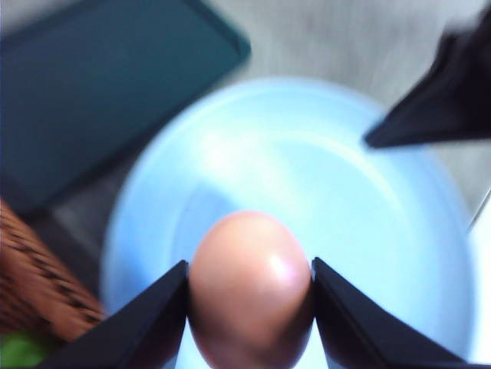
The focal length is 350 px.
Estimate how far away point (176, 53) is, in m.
0.331
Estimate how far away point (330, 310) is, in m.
0.101
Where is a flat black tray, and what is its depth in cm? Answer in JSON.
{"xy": [100, 84], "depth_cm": 30.7}
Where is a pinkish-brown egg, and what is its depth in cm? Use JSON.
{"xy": [250, 288], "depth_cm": 9.8}
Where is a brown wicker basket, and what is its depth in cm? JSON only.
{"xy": [35, 288], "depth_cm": 21.2}
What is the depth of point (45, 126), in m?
0.285
